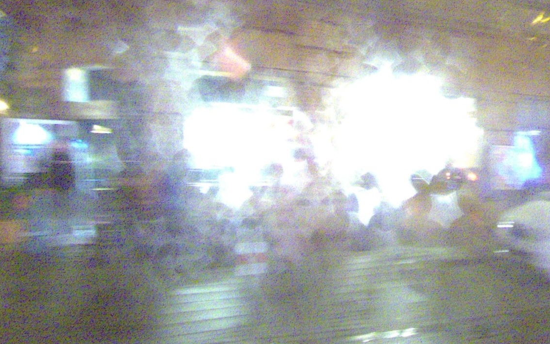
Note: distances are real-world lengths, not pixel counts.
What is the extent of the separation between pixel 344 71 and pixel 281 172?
244 centimetres

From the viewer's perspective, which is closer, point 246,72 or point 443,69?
point 246,72

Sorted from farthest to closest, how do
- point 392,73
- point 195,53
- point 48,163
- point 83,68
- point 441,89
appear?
point 441,89 > point 83,68 > point 195,53 > point 48,163 > point 392,73

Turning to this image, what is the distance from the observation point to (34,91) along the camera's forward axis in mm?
9605

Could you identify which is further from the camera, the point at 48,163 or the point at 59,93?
the point at 59,93

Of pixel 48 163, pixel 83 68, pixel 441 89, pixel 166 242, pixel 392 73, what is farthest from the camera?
pixel 441 89

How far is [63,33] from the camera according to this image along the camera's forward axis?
9.45 m

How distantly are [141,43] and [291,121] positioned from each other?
2.96 meters

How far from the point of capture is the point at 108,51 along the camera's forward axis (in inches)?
356

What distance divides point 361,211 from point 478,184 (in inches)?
269

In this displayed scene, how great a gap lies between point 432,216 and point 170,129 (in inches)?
233

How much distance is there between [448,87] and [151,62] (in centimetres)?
649

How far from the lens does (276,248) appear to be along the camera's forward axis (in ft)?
27.3

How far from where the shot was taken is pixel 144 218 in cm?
832

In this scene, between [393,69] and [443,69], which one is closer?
[393,69]

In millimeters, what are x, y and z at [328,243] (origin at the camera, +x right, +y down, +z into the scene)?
(1073, 1363, 9447)

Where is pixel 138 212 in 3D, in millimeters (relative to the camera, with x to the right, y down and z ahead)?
(-2313, 657, 8544)

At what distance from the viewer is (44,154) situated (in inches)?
325

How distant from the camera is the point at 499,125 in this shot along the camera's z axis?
36.8 feet

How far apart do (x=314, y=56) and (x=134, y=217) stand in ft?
14.5

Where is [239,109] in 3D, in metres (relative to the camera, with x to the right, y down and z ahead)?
(-0.63, -1.11, 8.99)

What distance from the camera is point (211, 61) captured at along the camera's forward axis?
8837 millimetres

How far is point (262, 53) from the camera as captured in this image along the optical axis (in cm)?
920
